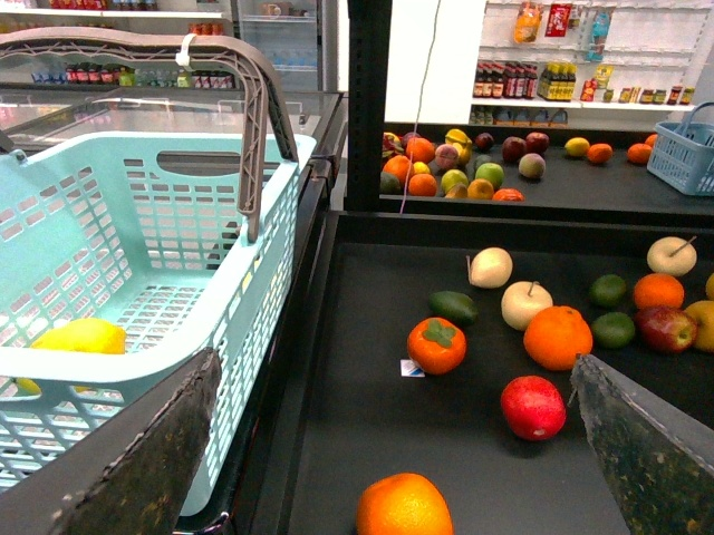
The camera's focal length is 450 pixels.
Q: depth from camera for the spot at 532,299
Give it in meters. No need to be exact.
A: 0.74
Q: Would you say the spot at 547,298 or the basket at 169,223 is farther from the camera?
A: spot at 547,298
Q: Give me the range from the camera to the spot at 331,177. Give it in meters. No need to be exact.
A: 1.04
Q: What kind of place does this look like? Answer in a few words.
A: A grocery store or supermarket
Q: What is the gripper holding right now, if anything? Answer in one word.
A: Nothing
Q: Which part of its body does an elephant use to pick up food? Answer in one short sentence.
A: An elephant uses its trunk to pick up food.
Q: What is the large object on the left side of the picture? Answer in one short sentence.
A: It is a light teal plastic shopping basket with a dark handle.
